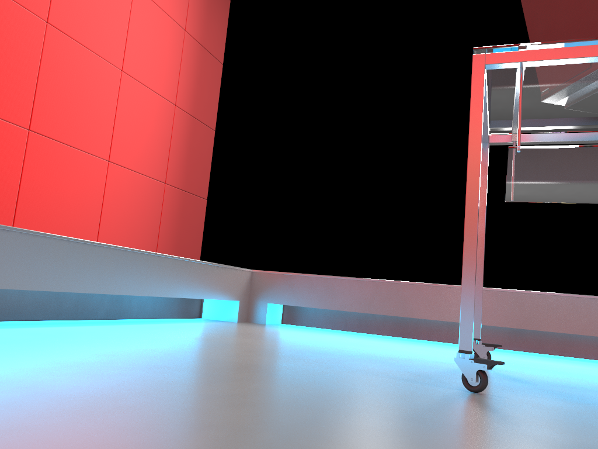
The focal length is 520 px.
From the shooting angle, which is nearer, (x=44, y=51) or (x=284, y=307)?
(x=44, y=51)

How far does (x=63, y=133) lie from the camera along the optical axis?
2.43 metres

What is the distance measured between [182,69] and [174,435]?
308cm

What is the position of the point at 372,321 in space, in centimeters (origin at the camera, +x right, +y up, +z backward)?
(35, -46, -248)

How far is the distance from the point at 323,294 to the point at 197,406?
174 cm

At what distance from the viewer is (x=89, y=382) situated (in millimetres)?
744

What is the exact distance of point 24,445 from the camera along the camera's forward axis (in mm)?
448

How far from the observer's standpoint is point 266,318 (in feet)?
8.07

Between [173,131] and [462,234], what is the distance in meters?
1.85

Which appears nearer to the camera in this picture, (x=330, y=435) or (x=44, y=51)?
(x=330, y=435)

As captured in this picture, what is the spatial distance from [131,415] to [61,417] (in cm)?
7

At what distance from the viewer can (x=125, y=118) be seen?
282 cm

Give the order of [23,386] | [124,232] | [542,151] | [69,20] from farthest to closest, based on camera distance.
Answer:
1. [124,232]
2. [69,20]
3. [542,151]
4. [23,386]

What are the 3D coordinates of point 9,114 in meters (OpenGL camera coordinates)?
(-1.21, 0.46, -2.15)

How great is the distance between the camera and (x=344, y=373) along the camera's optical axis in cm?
107

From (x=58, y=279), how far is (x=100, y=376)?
2.36 ft

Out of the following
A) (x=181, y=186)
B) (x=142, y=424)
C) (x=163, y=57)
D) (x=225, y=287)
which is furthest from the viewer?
(x=181, y=186)

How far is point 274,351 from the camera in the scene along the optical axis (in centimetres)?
136

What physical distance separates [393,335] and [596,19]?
1645 millimetres

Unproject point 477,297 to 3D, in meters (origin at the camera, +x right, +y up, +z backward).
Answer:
(0.51, -0.21, -1.49)

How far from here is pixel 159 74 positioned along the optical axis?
10.1ft

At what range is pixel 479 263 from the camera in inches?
59.0

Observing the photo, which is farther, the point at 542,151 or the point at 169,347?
the point at 169,347
